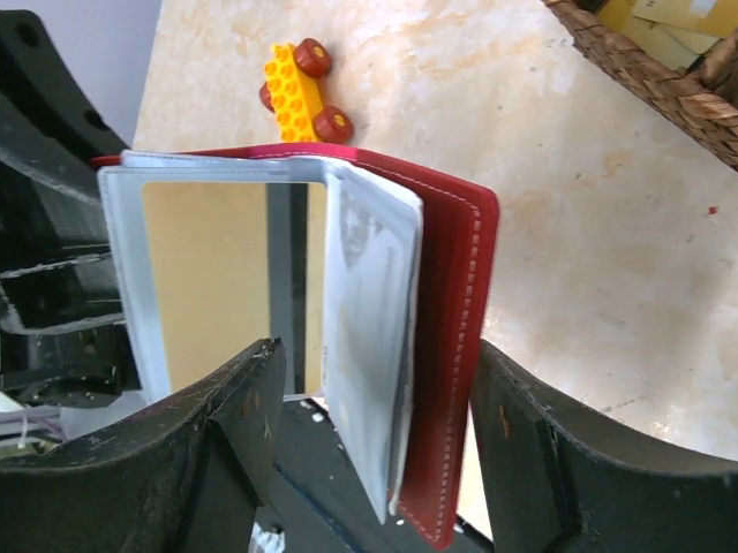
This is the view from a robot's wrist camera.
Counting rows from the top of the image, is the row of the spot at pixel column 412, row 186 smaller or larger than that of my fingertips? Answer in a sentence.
The row number is smaller for the spot at pixel column 412, row 186.
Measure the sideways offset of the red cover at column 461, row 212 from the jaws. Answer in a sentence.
Taken left-right from the claw, the red cover at column 461, row 212 is located 2.0 centimeters right.
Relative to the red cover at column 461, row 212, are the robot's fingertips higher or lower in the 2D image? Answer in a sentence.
The robot's fingertips are lower in the 2D image.
